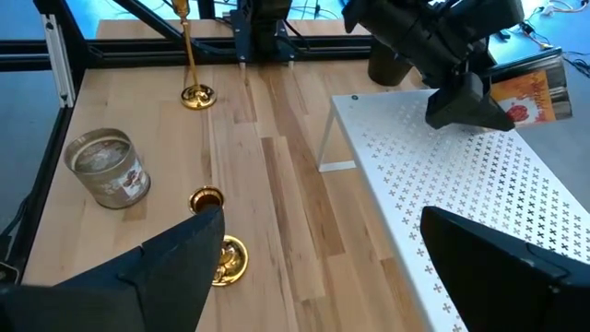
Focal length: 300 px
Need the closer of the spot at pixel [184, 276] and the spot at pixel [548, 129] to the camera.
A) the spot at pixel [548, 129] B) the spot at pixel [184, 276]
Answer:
B)
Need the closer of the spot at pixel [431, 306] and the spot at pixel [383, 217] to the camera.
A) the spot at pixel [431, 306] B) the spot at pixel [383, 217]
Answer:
A)
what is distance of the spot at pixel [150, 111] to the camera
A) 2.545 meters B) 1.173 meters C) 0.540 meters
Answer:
C)
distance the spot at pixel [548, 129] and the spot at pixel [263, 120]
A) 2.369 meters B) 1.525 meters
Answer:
A)
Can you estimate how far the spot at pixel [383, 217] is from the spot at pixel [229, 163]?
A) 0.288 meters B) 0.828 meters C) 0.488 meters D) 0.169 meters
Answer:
A)
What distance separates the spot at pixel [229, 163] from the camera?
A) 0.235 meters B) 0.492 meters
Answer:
B)
